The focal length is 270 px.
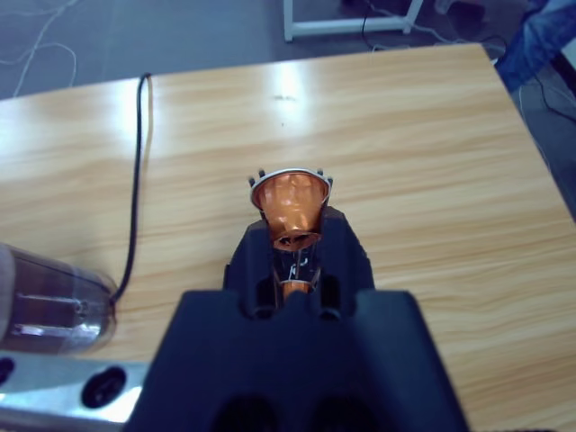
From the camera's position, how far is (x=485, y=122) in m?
0.42

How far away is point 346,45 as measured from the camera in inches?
58.98

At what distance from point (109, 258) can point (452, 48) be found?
2.113ft

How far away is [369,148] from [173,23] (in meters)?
1.77

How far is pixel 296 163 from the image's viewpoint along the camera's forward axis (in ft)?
1.27

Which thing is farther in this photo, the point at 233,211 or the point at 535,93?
the point at 535,93

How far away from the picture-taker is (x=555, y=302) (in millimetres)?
332

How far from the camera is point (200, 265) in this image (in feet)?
1.11

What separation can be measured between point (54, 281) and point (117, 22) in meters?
2.01

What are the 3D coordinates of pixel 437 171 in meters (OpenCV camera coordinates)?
(0.207, -0.084, 0.389)

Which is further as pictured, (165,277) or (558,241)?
(558,241)

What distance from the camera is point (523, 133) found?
415mm

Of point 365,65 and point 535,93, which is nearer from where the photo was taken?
point 365,65

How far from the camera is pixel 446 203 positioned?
0.37 metres

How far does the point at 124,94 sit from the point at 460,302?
1.879 feet

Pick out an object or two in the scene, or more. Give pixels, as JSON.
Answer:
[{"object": "copper capsule", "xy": [291, 202]}, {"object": "black cable", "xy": [137, 172]}]

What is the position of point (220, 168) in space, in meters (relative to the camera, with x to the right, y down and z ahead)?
(-0.107, -0.086, 0.382)

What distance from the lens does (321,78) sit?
0.44 m
